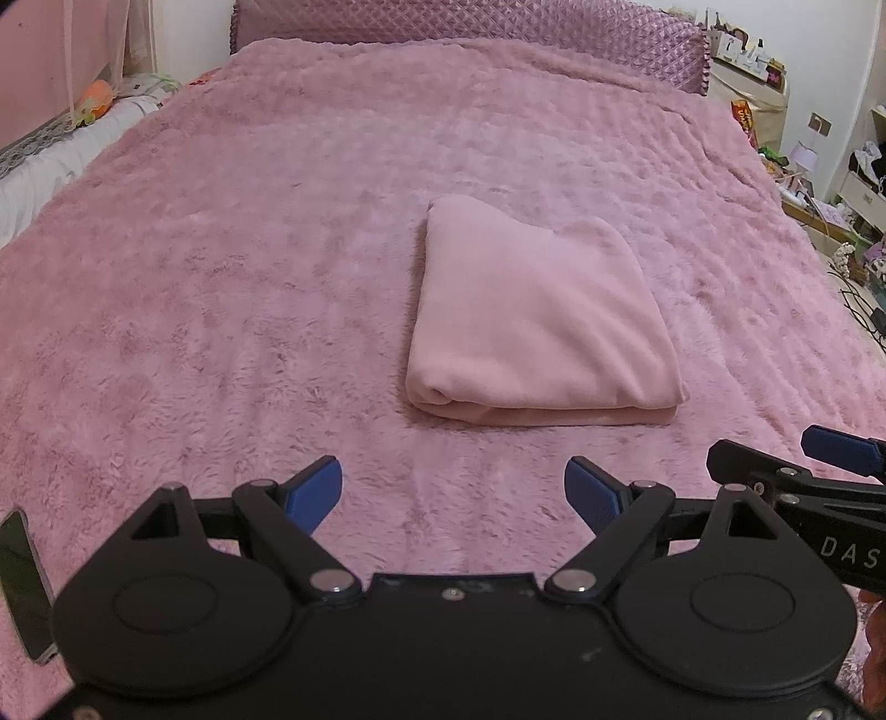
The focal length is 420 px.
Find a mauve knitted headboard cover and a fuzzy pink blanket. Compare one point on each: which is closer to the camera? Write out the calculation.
Mauve knitted headboard cover: pixel (663, 46), depth ≈ 108.0 cm
Fuzzy pink blanket: pixel (536, 326), depth ≈ 34.7 cm
Comparison: 34.7 < 108.0
Closer to the camera: fuzzy pink blanket
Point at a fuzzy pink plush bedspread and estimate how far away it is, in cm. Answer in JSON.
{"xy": [207, 310], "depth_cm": 36.5}
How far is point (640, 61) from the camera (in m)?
1.14
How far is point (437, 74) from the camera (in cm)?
98.4
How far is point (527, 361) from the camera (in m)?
0.34
